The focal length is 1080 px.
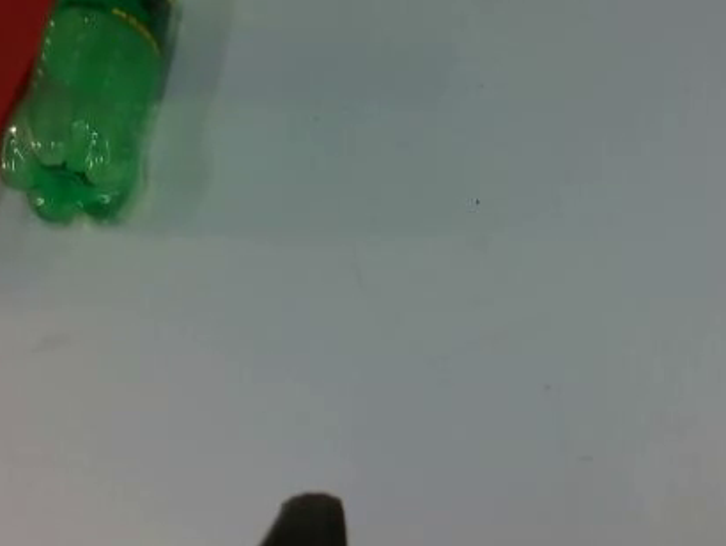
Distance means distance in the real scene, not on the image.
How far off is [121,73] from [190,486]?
22.0 centimetres

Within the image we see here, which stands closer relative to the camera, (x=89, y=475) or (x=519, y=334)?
(x=89, y=475)

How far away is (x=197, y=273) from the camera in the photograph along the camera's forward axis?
51.4 cm

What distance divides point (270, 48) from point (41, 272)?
191mm

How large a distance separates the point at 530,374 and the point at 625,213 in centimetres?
10.9

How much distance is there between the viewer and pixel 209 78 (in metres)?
0.606

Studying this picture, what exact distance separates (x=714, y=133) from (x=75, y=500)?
0.359m

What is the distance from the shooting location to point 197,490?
439 mm

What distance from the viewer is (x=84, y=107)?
51.9 centimetres

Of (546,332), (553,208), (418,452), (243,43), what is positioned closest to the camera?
(418,452)

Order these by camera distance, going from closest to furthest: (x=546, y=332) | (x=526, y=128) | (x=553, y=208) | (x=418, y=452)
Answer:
(x=418, y=452) < (x=546, y=332) < (x=553, y=208) < (x=526, y=128)

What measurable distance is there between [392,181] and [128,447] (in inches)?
7.41

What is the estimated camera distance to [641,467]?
1.422ft

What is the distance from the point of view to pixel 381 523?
0.424 m

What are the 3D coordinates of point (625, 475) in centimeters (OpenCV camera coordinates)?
(10.5, 8.1, 43.1)

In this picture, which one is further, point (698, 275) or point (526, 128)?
point (526, 128)

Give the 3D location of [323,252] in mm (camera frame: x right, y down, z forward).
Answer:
(-19, -10, 518)

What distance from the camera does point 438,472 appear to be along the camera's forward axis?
43.7cm

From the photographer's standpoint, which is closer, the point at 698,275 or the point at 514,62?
the point at 698,275

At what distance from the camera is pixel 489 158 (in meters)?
0.553

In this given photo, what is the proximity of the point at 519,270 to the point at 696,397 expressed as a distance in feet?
0.328

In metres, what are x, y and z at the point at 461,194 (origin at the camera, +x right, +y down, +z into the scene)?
(0.049, -0.040, 0.538)

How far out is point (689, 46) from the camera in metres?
0.602
